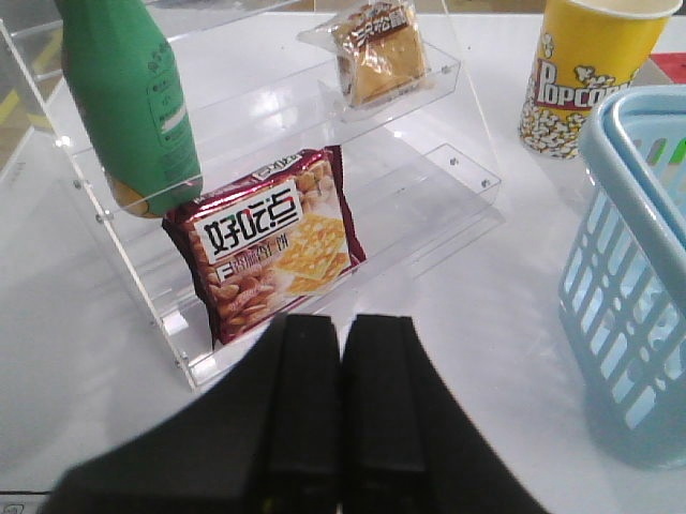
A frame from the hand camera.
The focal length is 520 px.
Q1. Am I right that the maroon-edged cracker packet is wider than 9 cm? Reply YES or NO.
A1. YES

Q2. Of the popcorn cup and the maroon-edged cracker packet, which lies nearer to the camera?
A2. The maroon-edged cracker packet

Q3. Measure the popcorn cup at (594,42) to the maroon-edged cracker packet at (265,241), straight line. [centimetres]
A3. Roughly 35.6 cm

